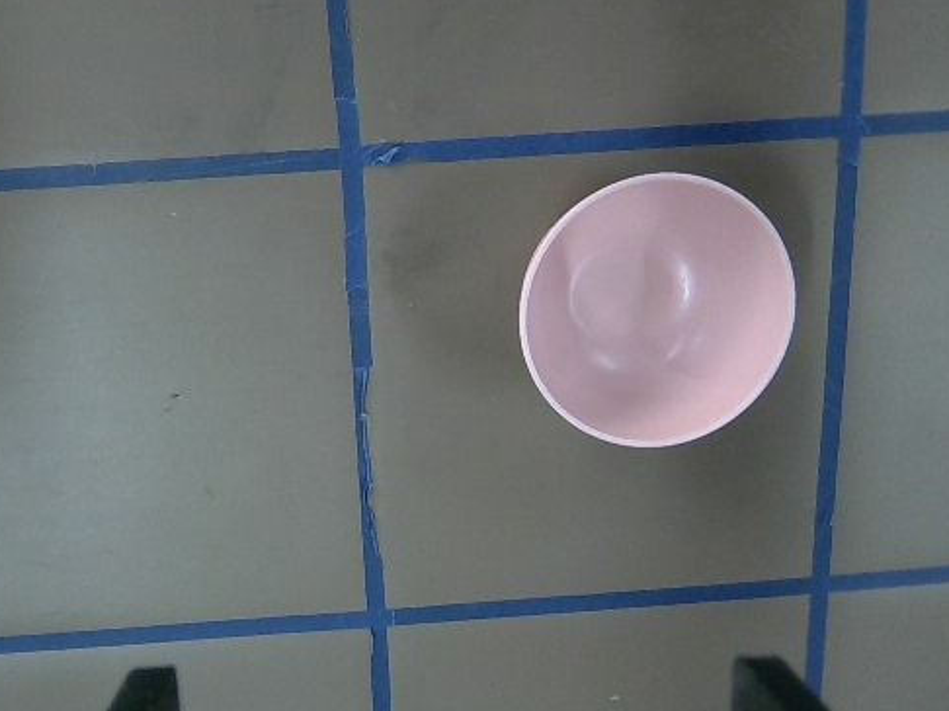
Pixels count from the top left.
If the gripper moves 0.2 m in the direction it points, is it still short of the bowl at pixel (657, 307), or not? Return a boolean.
True

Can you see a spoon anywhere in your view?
No, there is no spoon.

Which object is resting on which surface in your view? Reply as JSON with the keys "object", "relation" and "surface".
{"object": "pink bowl", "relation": "on", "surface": "grey-brown surface with a grid of blue tape"}

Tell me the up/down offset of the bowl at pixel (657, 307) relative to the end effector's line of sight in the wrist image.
Up by 0.052 m.

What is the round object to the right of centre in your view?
A pink bowl

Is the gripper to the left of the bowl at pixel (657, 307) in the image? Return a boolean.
True

